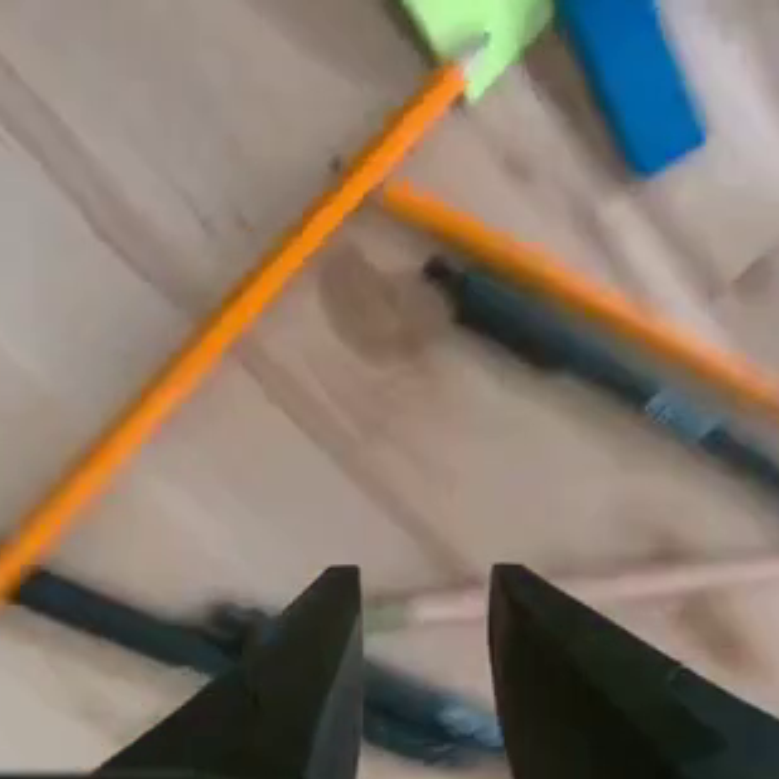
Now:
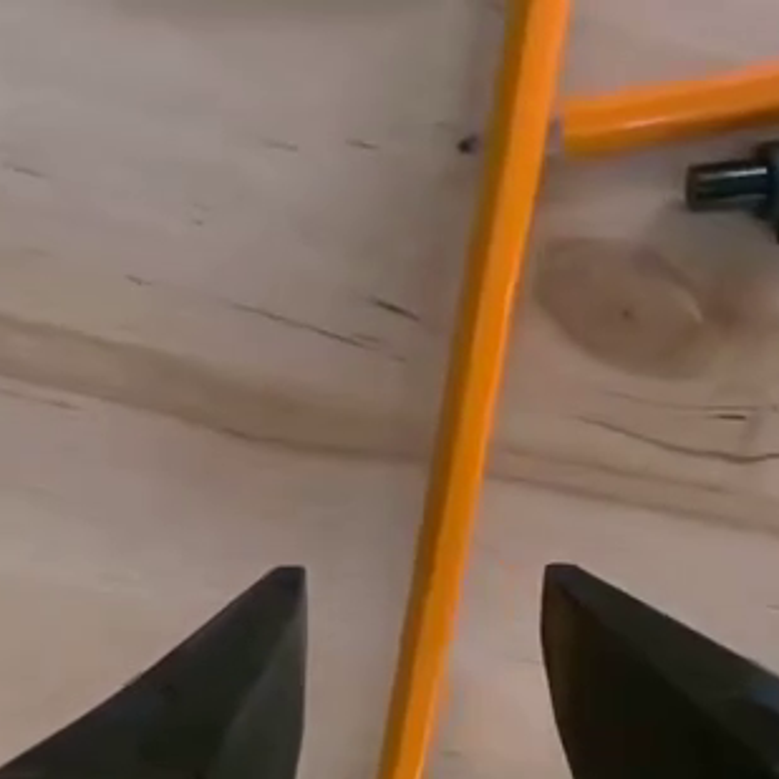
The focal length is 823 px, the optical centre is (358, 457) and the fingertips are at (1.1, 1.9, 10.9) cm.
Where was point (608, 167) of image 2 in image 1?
[395, 228]
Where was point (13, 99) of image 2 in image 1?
out of view
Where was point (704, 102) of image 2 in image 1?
[453, 227]
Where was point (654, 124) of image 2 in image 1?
[426, 221]
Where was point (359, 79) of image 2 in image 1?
[302, 90]
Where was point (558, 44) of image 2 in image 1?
[406, 144]
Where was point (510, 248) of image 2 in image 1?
[327, 224]
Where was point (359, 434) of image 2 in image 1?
[169, 277]
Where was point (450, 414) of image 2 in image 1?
[231, 300]
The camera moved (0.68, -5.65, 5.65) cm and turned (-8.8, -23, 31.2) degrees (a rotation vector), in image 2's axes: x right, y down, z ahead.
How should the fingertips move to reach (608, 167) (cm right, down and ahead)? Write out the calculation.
In image 1: (395, 228)
Lens distortion: small
Without the rotation = (395, 228) rotated by (8.8, 23, -31.2) degrees = (560, -12)
Shift in y = -12 - 167 = -179 px
Pixels from centre = -12 - 457 = -469 px
Depth = (focal length * move down - pixels from centre * move ahead) / shift = (823 * (-5.65) - (-469) * 5.65) / (-179) = (-4649.95 - (-2649.85)) / (-179) = -2000.1 / (-179) = 11.2 cm
Right of the camera = (x - centre x) * depth / focal length = (608 - 358) * 11.2 / 823 = 3.4 cm
Down from the camera = (y - centre y) * depth / focal length = (167 - 457) * 11.2 / 823 = -3.9 cm
Offset = (right, down, depth) - fingertips = (3.4, -3.9, 11.2) - (1.1, 1.9, 10.9) = (2.3, -5.8, 0.3) cm
If I closed now, would that point be between the fingertips? no
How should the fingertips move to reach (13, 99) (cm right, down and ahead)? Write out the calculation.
In image 1: out of view, so can't triangulate
Depth by eye: about 11.7 cm
Right of the camera = (x - centre x) * depth / focal length = (13 - 358) * 11.7 / 823 = -4.9 cm
Down from the camera = (y - centre y) * depth / focal length = (99 - 457) * 11.7 / 823 = -5.1 cm
Offset = (right, down, depth) - fingertips = (-4.9, -5.1, 11.7) - (1.1, 1.9, 10.9) = (-6.0, -7.0, 0.8) cm
If I closed now, would that point be between the fingertips? no
